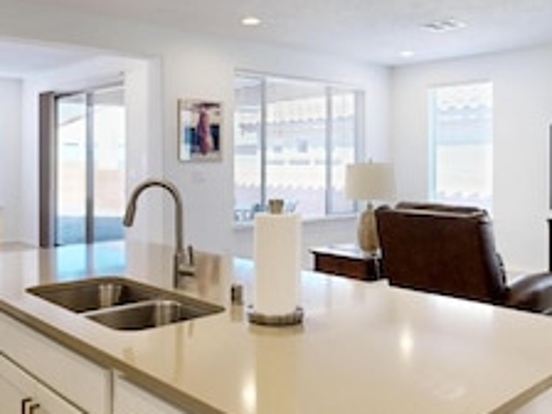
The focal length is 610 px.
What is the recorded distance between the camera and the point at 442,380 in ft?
4.18

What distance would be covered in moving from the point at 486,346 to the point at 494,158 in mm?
5870

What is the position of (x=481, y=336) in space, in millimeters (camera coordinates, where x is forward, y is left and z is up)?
(1597, -506, -315)

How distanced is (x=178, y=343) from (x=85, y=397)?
0.97 feet

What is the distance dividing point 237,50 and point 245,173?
135 cm

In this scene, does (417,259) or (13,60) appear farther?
(13,60)

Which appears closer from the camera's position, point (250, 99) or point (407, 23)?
point (407, 23)

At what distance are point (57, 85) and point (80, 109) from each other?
50 centimetres

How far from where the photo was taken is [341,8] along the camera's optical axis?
4.88m

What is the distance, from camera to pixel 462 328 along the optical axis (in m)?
1.66

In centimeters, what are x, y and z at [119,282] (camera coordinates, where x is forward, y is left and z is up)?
(218, 57, -26)

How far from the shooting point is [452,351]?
4.83 ft

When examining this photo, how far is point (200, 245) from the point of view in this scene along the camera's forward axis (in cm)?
595

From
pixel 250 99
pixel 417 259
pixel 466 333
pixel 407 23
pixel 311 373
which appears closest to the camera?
pixel 311 373

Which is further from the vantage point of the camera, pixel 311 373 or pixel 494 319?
pixel 494 319

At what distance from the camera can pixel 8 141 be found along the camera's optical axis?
863cm

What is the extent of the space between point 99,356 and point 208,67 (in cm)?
482

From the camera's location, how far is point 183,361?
133 centimetres

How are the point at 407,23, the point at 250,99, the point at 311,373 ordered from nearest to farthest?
the point at 311,373, the point at 407,23, the point at 250,99

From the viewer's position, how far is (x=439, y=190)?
763 cm

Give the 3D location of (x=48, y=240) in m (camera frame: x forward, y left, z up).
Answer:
(8.21, 3.13, -0.43)

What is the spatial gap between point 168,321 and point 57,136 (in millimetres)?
6748

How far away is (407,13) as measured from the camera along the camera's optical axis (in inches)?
198
